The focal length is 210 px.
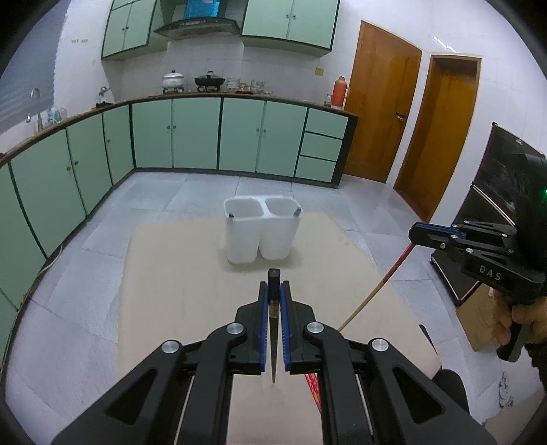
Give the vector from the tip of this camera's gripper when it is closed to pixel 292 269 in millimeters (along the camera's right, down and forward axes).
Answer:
(42, 45, 318)

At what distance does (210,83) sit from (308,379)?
2.153 m

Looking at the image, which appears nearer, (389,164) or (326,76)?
(326,76)

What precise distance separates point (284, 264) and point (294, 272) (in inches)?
1.17

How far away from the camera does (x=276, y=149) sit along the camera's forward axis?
1786 mm

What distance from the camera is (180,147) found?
1.716m

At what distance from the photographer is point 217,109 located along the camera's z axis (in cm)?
152.4

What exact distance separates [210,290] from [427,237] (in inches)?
14.00

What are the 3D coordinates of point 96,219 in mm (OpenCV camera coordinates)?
(-1339, -104, 1169)

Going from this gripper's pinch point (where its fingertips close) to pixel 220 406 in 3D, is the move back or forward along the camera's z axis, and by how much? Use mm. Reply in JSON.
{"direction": "back", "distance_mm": 88}

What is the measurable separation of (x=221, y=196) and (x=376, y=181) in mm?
2092

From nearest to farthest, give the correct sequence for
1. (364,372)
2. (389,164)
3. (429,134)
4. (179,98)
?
(364,372)
(179,98)
(429,134)
(389,164)

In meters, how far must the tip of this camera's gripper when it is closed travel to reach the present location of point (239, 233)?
0.259

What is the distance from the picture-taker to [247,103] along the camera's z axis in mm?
1507

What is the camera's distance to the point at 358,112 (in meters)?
1.988

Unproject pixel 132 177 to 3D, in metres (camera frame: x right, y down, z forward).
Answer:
(-1.408, -0.552, 1.710)

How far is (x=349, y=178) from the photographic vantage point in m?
2.402

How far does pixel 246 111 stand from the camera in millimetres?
1551

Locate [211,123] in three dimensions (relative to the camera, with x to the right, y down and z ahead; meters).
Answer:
(-0.537, -0.956, 1.601)

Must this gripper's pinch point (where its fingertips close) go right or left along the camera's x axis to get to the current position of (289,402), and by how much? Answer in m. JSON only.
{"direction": "right", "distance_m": 0.024}

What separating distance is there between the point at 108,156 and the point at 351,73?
2.550 meters

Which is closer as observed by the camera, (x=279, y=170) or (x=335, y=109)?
(x=335, y=109)

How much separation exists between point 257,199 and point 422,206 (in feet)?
8.096

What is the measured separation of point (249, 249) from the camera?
0.419 metres

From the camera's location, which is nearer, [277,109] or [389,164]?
[277,109]

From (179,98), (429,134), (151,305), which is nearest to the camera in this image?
(151,305)

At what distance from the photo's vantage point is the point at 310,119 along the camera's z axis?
1607 mm
